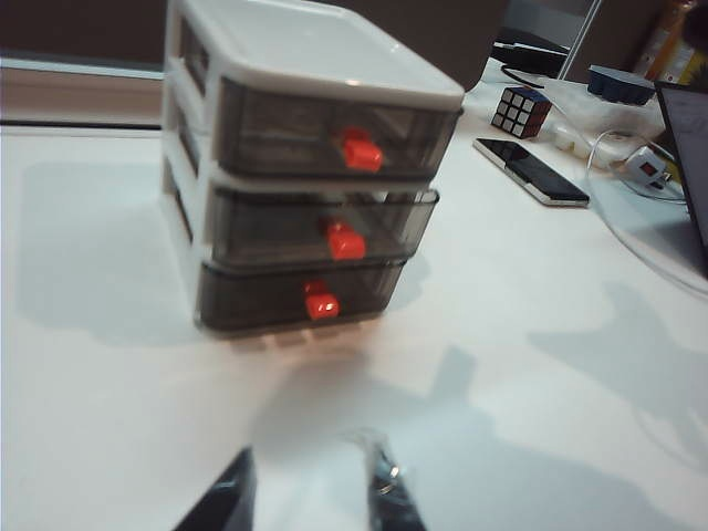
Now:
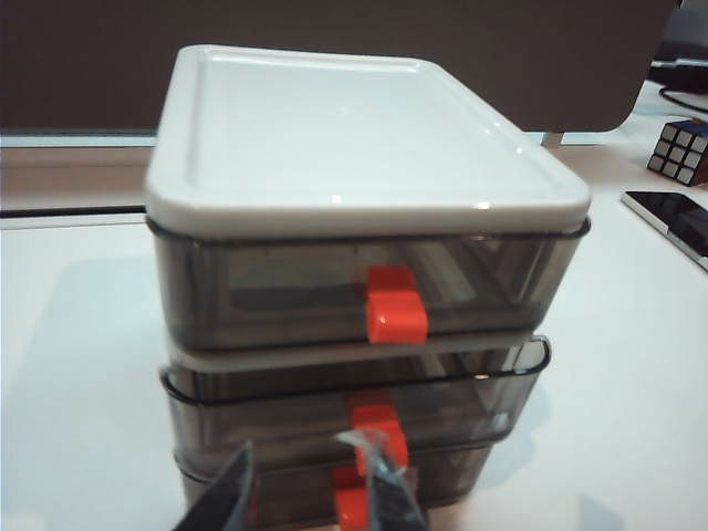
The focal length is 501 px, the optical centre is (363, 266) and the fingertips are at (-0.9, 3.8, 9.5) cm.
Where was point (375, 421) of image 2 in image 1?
[341, 231]
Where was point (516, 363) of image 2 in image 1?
[421, 199]
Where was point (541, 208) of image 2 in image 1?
[438, 96]
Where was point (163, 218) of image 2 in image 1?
[231, 73]
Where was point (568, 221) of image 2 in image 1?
[452, 106]
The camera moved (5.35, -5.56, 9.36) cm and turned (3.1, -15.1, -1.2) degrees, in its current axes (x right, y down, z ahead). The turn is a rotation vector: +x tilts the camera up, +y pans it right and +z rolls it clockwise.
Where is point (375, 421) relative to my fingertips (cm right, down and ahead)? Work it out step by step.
Match in image 1: (341, 231)
Lens distortion: small
Without the rotation = (341, 231) rotated by (-3.1, 15.1, 1.2) degrees = (475, 259)
Disparity in y = 259 - 421 = -162 px
Pixels from centre = 259 - 266 = -7 px
Depth = (focal length * move down - pixels from centre * move ahead) / disparity = (501 * (-5.56) - (-7) * 9.36) / (-162) = (-2785.56 - (-65.52)) / (-162) = -2720.04 / (-162) = 16.8 cm
Right of the camera = (x - centre x) * depth / focal length = (375 - 363) * 16.8 / 501 = 0.4 cm
Down from the camera = (y - centre y) * depth / focal length = (421 - 266) * 16.8 / 501 = 5.2 cm
Offset = (right, down, depth) - fingertips = (0.4, 5.2, 16.8) - (-0.9, 3.8, 9.5) = (1.3, 1.4, 7.3) cm
Between the fingers? no
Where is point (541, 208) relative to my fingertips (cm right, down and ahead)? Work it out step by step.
Match in image 1: (438, 96)
Lens distortion: small
Without the rotation = (438, 96) rotated by (-3.1, 15.1, 1.2) degrees = (583, 117)
Disparity in y = 117 - 208 = -91 px
Pixels from centre = 117 - 266 = -149 px
Depth = (focal length * move down - pixels from centre * move ahead) / disparity = (501 * (-5.56) - (-149) * 9.36) / (-91) = (-2785.56 - (-1394.64)) / (-91) = -1390.92 / (-91) = 15.3 cm
Right of the camera = (x - centre x) * depth / focal length = (541 - 363) * 15.3 / 501 = 5.4 cm
Down from the camera = (y - centre y) * depth / focal length = (208 - 266) * 15.3 / 501 = -1.8 cm
Offset = (right, down, depth) - fingertips = (5.4, -1.8, 15.3) - (-0.9, 3.8, 9.5) = (6.3, -5.6, 5.8) cm
Between the fingers? no
